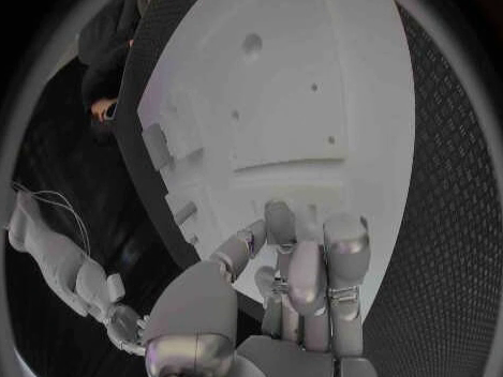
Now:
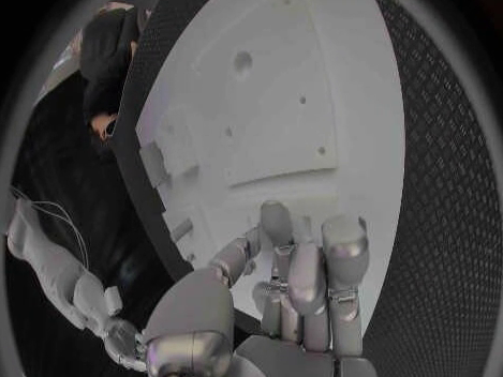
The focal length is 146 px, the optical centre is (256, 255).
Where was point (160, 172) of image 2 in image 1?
[163, 155]
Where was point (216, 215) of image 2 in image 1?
[220, 199]
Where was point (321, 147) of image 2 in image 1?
[330, 136]
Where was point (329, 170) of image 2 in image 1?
[338, 160]
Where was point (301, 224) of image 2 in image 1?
[307, 212]
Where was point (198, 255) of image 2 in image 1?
[202, 238]
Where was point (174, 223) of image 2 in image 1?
[177, 206]
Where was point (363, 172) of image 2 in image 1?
[371, 166]
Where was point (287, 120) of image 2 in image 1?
[297, 107]
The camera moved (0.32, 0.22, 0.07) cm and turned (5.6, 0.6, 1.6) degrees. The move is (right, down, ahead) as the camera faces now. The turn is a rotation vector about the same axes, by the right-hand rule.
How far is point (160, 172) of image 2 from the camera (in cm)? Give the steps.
In image 1: (163, 155)
Lens distortion: too large to triangulate
Depth by eye: about 18.5 cm
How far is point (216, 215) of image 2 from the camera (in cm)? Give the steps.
In image 1: (220, 199)
Lens distortion: too large to triangulate
Depth by eye: about 19.3 cm
